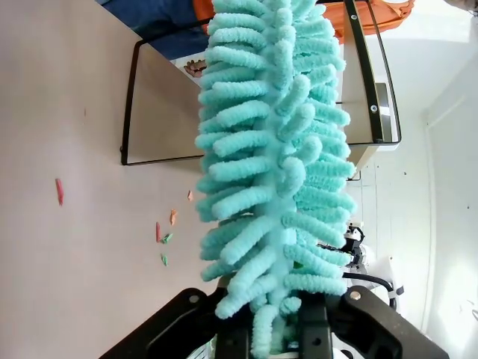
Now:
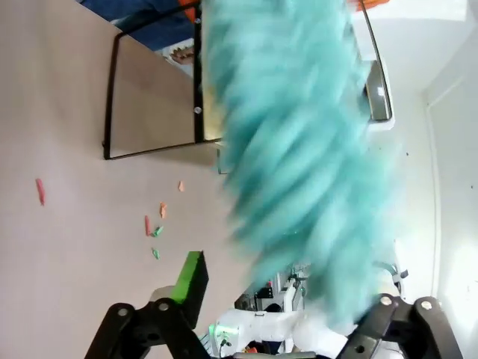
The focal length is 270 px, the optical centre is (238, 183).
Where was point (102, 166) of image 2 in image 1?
[119, 171]
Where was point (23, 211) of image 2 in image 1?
[41, 210]
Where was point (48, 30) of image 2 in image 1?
[74, 31]
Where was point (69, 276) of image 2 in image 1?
[82, 277]
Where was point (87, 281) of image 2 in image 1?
[98, 284]
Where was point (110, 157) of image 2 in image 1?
[128, 163]
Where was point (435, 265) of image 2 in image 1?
[429, 283]
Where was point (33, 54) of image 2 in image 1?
[59, 54]
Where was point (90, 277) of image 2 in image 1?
[102, 280]
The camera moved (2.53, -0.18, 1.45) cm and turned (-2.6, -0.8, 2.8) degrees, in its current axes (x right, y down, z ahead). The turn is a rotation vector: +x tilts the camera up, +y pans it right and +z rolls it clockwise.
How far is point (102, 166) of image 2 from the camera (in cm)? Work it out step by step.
Same point in image 1: (119, 171)
Lens distortion: too large to triangulate
Estimated depth ~ 34.8 cm
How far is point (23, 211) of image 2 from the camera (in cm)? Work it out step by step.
Same point in image 1: (41, 210)
Lens distortion: too large to triangulate
Estimated depth ~ 22.5 cm
